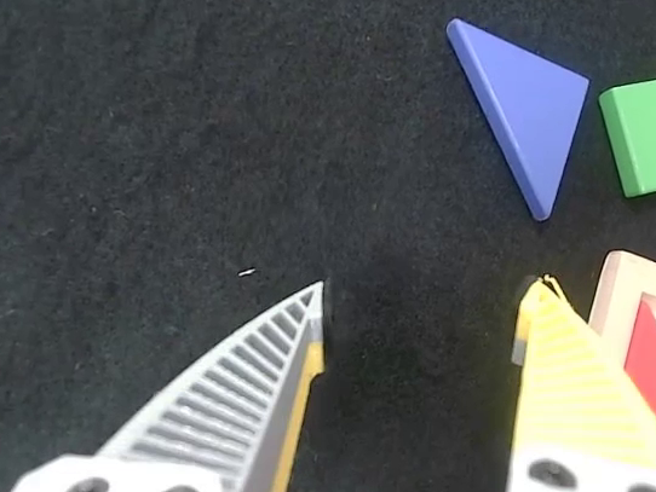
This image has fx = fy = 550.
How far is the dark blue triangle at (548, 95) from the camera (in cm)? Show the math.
True span ≈ 3.5 cm
Edges: (489, 124), (586, 77)
Span in pixels = √((586 − 489)² + (124 − 77)²) = 108 px
Depth = focal length × true span / span in pixels = 550 × 3.5 / 108 = 17.8 cm
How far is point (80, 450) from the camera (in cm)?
13.7
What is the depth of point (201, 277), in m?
0.15
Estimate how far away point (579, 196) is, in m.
0.17
